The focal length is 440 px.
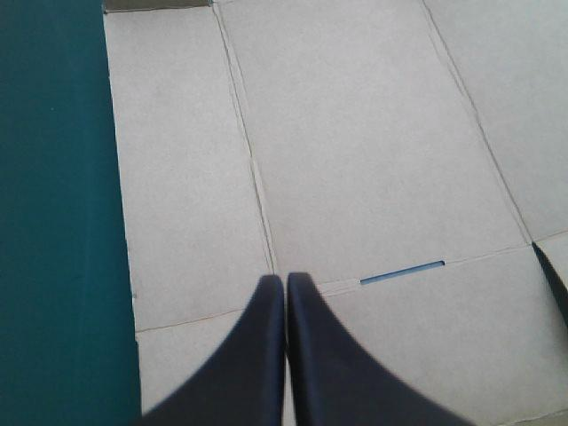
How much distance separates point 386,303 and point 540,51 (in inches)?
9.18

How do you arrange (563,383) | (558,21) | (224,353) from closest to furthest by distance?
(224,353) < (563,383) < (558,21)

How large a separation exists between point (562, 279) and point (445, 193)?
0.09m

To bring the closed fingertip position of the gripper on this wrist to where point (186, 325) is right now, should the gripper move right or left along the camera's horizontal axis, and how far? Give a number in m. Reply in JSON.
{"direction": "left", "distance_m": 0.069}

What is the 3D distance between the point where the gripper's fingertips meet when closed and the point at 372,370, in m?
0.05

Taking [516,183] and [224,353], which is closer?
[224,353]

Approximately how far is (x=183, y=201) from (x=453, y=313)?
0.697 ft

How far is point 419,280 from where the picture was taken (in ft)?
1.00

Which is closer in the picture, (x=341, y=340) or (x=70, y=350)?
(x=341, y=340)

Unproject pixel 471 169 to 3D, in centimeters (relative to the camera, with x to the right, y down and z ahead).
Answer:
(14.0, -1.6, 32.5)

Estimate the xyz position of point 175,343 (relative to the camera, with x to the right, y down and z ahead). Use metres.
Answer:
(-0.075, 0.108, 0.313)

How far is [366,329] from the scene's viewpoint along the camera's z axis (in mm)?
298

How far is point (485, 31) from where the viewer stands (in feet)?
1.19

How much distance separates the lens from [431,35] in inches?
14.45

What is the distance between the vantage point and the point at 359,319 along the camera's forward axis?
0.988ft

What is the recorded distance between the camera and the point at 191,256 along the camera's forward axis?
33.1 centimetres

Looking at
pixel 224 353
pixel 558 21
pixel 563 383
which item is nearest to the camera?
pixel 224 353

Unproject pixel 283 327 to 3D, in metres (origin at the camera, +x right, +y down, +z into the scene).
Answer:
(0.001, 0.030, 0.096)

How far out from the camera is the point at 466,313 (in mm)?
293

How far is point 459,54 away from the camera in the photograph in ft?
1.17

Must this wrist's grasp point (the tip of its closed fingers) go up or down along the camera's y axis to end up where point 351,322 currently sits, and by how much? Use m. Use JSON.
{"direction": "down", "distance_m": 0.059}

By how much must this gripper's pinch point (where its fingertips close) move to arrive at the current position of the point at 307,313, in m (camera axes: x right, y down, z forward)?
(0.004, -0.006, -0.027)

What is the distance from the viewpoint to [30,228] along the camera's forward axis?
0.36 metres

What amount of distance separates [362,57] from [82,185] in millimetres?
255

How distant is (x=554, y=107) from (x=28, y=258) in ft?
1.37

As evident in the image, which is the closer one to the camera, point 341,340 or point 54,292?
point 341,340

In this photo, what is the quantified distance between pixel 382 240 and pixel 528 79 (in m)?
0.17
